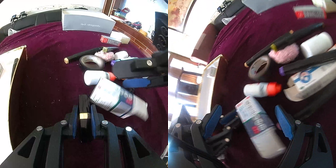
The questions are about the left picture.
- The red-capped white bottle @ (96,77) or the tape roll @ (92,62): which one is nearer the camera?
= red-capped white bottle
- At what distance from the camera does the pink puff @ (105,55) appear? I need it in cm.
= 19.3
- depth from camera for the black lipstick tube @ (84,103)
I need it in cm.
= 11.2
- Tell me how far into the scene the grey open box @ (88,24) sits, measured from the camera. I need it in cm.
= 33.1
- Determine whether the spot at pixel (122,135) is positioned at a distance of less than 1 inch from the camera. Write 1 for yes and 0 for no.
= 0
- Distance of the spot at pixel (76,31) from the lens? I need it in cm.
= 34.2
